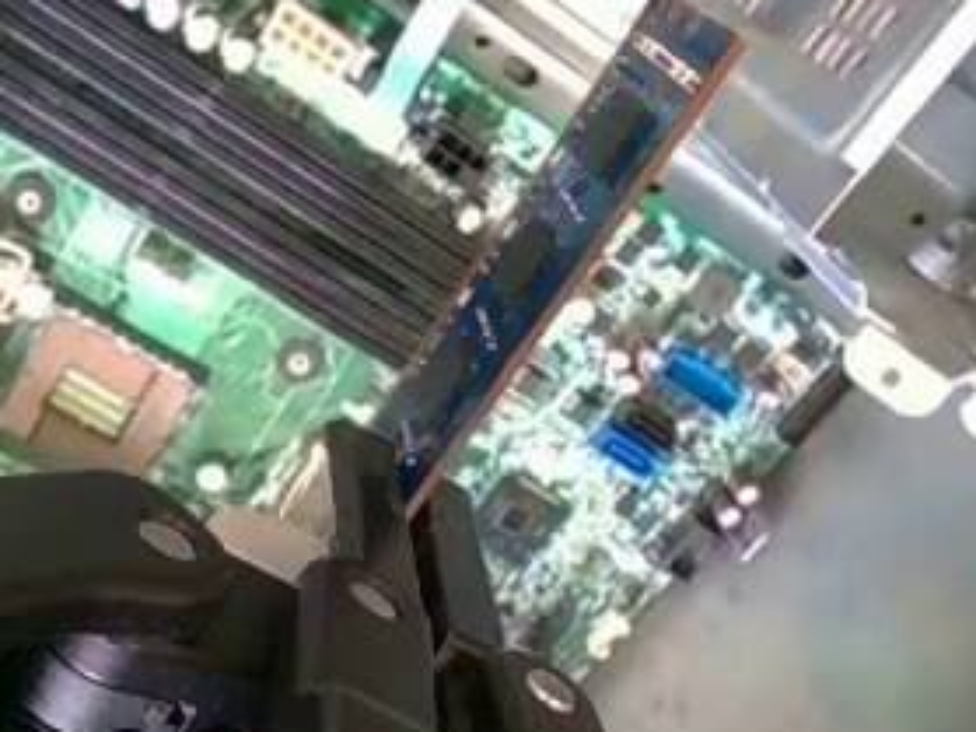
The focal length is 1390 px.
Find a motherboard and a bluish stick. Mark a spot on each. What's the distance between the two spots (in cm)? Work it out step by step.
Motherboard: at (617, 422), depth ~ 35.0 cm
Bluish stick: at (564, 246), depth ~ 14.2 cm
Offset across the image ~ 4.8 cm
Depth offset = 35.0 - 14.2 = 20.8 cm
Total distance = sqrt(offset across the image**2 + depth offset**2) = sqrt(4.8**2 + 20.8**2) = 21.3 cm
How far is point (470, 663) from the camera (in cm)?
13.2
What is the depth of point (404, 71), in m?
0.292
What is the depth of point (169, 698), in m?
0.112
